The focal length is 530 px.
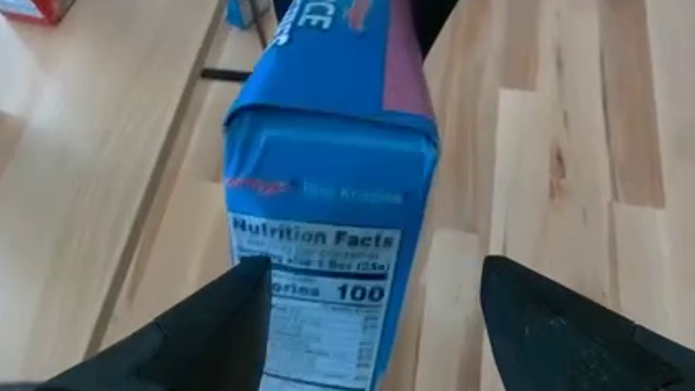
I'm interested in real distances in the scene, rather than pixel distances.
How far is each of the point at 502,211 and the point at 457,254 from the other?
0.174 feet

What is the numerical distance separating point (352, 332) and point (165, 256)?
1.093 feet

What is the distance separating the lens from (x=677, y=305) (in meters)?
0.387

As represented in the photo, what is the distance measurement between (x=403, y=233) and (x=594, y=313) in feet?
0.132

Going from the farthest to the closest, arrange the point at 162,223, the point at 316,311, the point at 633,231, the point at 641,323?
the point at 162,223 > the point at 633,231 > the point at 641,323 > the point at 316,311

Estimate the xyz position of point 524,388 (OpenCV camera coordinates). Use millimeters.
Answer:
(29, 32, 88)

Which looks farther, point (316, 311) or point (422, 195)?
point (316, 311)

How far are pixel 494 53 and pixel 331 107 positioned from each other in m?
0.443

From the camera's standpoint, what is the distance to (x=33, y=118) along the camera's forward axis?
1.036ft

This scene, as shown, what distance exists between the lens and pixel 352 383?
15.1 centimetres

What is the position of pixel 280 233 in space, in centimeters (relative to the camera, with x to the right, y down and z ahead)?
(-1.4, 0.8, 11.0)

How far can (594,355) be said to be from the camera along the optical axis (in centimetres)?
6.8

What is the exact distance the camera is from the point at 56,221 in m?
0.284

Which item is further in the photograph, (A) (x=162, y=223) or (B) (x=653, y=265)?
(A) (x=162, y=223)

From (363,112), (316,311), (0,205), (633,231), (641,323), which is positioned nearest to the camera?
(363,112)

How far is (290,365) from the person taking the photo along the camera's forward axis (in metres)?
0.146

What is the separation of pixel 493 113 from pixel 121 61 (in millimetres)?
306

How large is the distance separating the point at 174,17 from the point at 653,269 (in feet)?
1.276

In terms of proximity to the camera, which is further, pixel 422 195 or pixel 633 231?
pixel 633 231

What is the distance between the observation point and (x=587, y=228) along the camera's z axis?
0.418 meters

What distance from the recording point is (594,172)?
17.26 inches

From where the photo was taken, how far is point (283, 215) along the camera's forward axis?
10.7 centimetres

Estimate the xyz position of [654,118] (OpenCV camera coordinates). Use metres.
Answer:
(0.264, -0.066, 0.457)
